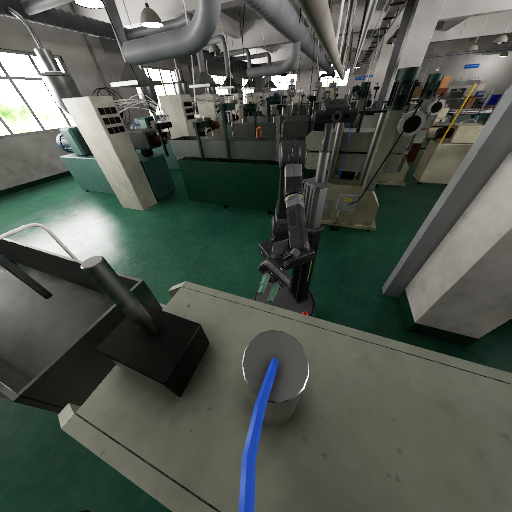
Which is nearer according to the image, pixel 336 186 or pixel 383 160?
pixel 383 160

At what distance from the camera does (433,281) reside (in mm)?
1416

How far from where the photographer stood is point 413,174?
4273 millimetres

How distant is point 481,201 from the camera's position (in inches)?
44.60

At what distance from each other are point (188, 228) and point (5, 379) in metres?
2.796

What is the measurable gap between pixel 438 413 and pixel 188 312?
0.492m

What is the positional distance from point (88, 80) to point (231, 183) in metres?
7.171

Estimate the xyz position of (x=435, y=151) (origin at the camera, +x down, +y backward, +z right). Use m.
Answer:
(-2.051, -3.595, 3.523)

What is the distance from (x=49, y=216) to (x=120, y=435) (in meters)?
5.379

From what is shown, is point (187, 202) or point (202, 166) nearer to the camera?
point (202, 166)

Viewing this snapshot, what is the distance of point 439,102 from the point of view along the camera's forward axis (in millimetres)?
2902

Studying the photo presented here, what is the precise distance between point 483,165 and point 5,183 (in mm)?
8795

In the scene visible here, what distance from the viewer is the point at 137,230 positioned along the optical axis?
314.9 cm

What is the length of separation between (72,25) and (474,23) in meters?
16.182

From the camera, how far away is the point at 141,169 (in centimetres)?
347.0

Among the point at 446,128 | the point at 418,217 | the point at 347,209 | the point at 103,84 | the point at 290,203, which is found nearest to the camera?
the point at 290,203

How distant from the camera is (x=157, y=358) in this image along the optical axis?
0.968 ft

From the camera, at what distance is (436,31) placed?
9142 mm

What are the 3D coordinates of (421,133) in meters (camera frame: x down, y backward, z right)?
(-2.303, -3.443, 3.111)

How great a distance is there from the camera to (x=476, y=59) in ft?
40.163

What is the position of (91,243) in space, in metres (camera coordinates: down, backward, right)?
(-0.199, -2.918, -2.621)

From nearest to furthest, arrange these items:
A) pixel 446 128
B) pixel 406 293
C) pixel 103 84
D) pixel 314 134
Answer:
pixel 406 293
pixel 314 134
pixel 446 128
pixel 103 84

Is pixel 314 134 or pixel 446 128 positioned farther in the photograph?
pixel 446 128
